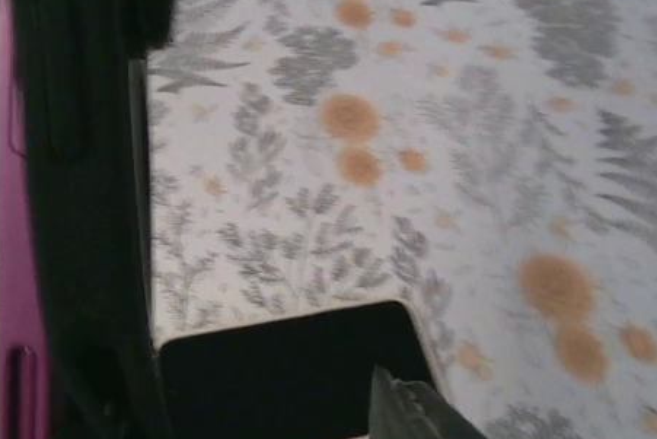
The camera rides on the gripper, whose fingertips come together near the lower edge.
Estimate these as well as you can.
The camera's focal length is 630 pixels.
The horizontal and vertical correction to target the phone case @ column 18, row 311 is 2.9 centimetres left and 2.8 centimetres up.
